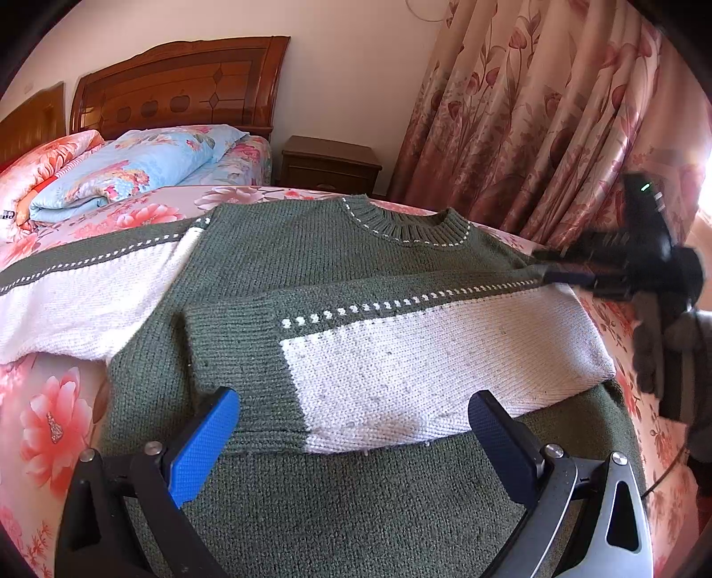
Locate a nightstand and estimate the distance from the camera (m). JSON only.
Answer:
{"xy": [329, 164], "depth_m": 1.136}

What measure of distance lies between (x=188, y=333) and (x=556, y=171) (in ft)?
2.16

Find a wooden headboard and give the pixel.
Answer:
(178, 84)

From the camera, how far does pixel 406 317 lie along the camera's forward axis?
166 mm

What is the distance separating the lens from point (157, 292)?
137 millimetres

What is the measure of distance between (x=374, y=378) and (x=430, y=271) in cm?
12.0

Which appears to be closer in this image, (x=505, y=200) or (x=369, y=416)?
(x=369, y=416)

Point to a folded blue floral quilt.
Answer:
[133,169]

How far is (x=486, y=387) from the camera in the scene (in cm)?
14.3

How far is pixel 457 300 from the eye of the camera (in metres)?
0.19

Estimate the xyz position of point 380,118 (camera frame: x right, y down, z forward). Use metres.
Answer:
(0.148, -1.064, 1.242)

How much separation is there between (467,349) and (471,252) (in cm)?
14.5

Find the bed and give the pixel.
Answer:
[53, 427]

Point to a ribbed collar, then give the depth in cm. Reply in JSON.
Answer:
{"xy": [402, 224], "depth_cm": 27.3}

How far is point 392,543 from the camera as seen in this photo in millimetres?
87

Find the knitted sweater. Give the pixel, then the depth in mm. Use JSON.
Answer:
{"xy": [311, 266], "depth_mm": 190}

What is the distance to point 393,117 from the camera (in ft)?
4.06

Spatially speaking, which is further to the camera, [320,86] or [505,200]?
[320,86]

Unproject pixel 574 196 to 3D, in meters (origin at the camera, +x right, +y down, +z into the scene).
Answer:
(0.424, -0.218, 0.362)

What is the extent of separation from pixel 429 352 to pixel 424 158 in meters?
1.17

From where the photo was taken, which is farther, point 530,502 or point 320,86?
point 320,86

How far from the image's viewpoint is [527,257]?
0.933 ft

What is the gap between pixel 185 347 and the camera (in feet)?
0.40
